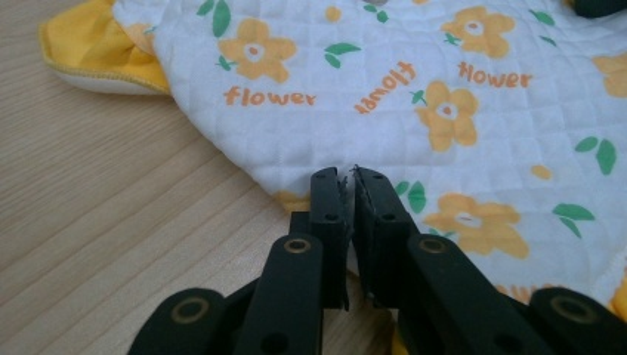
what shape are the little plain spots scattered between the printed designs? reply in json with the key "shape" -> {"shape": "round"}
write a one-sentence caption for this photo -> a black gripper reaches toward a white quilted cloth with orange flowers on a wooden surface.
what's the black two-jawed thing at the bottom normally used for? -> it's used to grasp and hold things.
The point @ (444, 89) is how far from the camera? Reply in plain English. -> Maybe 11.9 cm.
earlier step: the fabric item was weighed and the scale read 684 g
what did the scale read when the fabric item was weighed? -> 684 g
